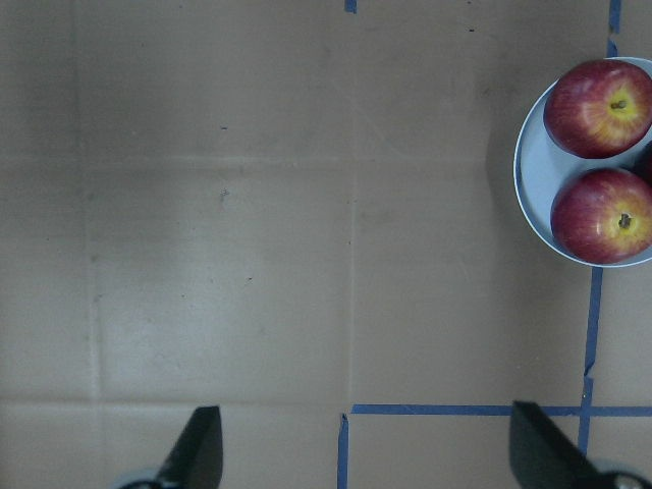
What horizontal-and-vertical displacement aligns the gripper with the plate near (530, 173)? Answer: right 169 mm; up 95 mm
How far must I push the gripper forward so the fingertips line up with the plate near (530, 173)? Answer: 282 mm
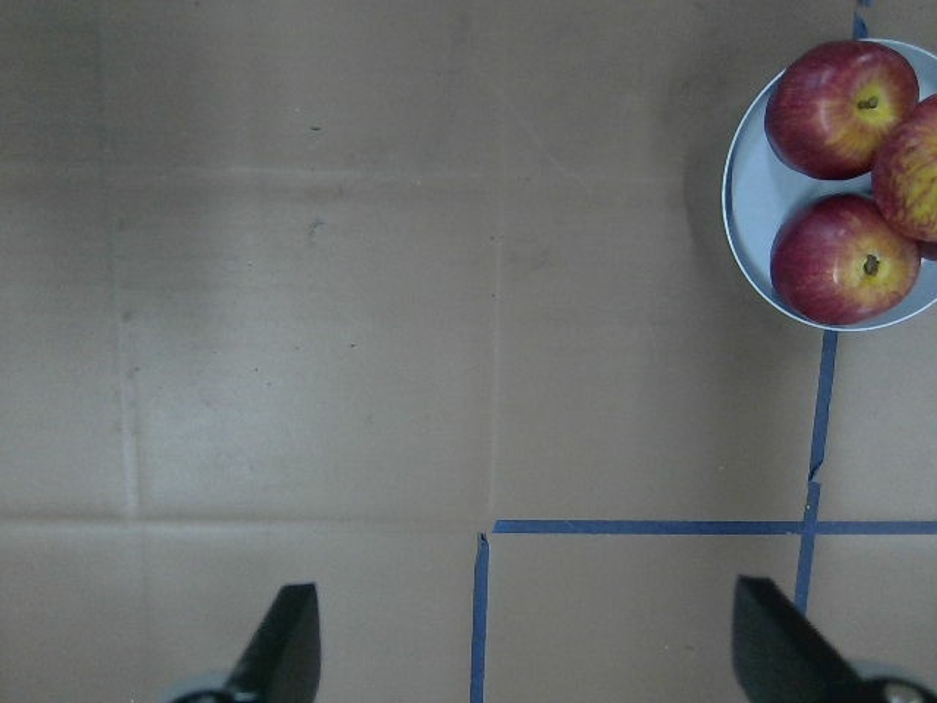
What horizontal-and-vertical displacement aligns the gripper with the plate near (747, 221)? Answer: right 168 mm; up 114 mm
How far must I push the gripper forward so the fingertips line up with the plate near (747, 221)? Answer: 304 mm
